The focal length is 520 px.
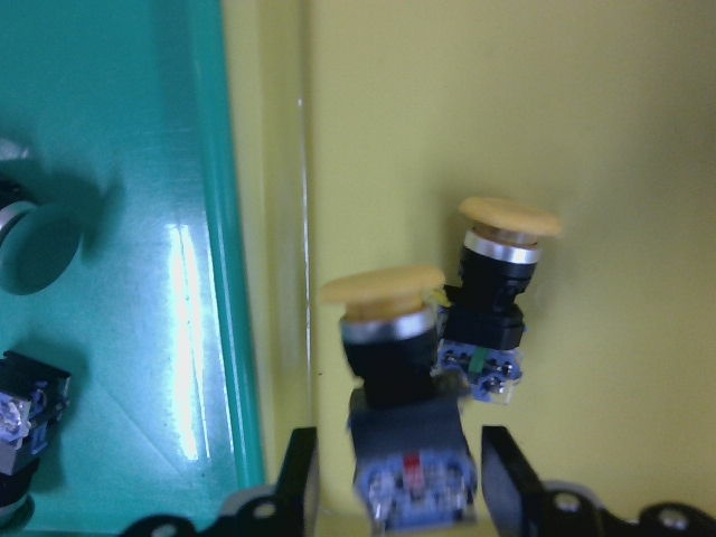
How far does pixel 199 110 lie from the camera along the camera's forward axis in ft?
0.64

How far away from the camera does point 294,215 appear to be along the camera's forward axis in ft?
0.72

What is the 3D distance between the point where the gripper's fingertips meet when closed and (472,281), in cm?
7.5

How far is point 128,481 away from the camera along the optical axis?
0.848ft

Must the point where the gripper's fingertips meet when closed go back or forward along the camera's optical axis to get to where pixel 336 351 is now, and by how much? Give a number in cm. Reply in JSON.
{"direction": "forward", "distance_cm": 7.8}

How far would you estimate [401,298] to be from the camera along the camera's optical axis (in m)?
0.16

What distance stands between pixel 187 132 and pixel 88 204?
0.06 metres

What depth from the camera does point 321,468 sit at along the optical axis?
25.2 cm

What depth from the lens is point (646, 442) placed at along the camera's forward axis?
0.793 ft

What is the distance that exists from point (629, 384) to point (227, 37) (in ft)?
0.73

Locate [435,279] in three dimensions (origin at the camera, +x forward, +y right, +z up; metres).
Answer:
(0.173, 0.025, -0.004)

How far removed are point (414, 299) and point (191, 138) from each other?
0.12 metres

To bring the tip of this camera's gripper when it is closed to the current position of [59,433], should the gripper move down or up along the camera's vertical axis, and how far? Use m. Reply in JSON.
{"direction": "down", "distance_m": 0.024}

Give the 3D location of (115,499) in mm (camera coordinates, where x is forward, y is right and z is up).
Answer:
(261, -123, -117)

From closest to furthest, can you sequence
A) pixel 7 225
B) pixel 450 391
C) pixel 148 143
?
1. pixel 450 391
2. pixel 7 225
3. pixel 148 143

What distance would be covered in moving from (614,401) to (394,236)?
4.99 inches

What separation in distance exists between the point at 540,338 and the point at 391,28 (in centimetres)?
14.6

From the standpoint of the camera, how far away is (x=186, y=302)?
0.766 ft

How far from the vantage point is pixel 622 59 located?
0.670 feet

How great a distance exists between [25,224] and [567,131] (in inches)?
8.54

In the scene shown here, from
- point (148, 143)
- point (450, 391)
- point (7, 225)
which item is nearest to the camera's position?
point (450, 391)

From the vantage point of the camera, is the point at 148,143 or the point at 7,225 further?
the point at 148,143

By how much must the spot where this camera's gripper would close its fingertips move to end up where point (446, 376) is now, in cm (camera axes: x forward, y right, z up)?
(0.3, 1.5, 2.4)

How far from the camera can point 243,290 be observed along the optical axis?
206mm

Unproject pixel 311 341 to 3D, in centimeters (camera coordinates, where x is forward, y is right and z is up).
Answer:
(23.7, -2.2, -3.3)
